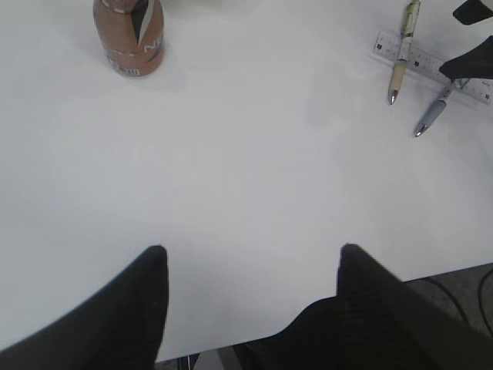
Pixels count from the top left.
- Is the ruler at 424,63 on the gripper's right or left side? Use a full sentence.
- From the hand's current position, the ruler at 424,63 is to the right.
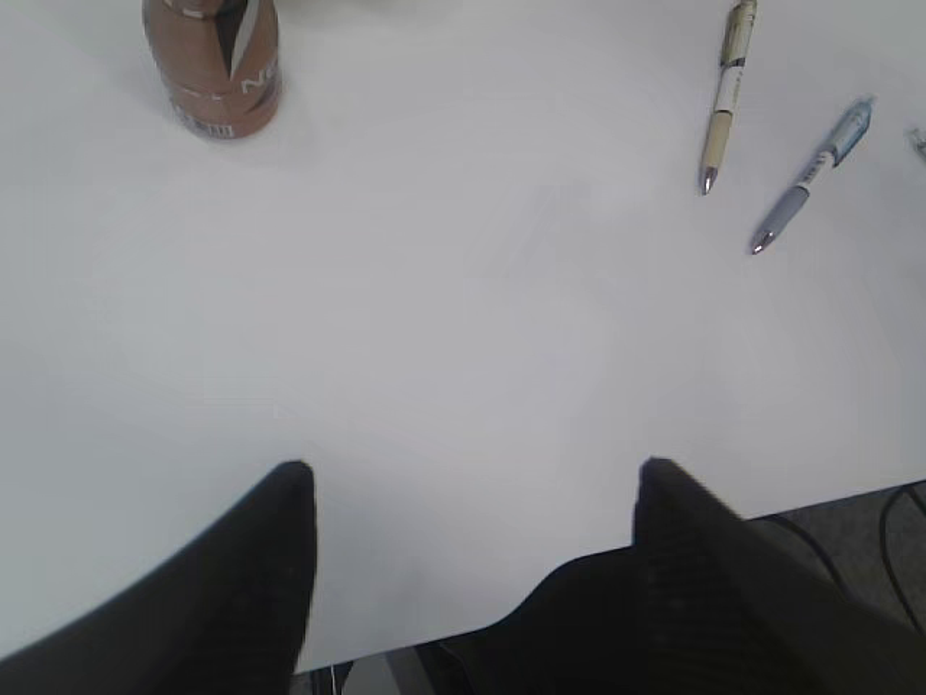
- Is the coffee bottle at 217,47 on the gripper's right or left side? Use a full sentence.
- From the hand's current position, the coffee bottle at 217,47 is to the left.
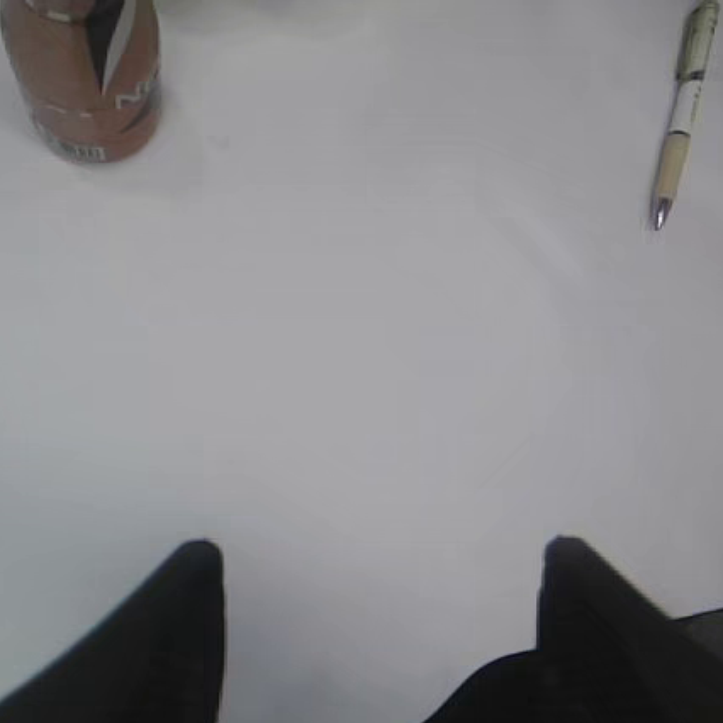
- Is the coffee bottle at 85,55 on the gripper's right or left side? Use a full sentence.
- From the hand's current position, the coffee bottle at 85,55 is to the left.
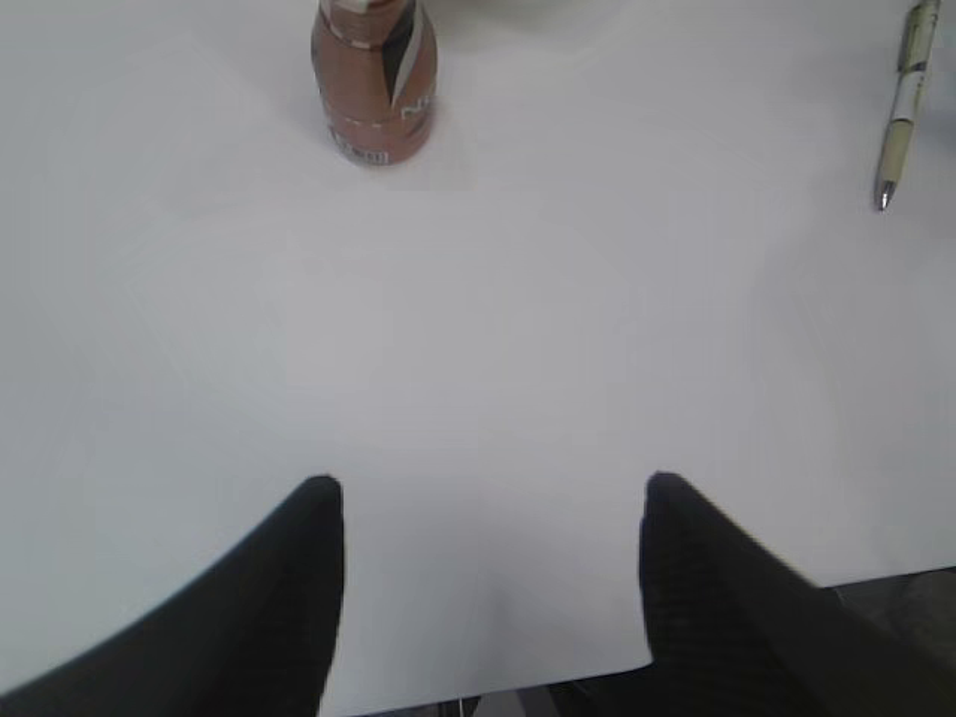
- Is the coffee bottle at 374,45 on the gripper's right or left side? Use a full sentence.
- From the hand's current position, the coffee bottle at 374,45 is to the left.
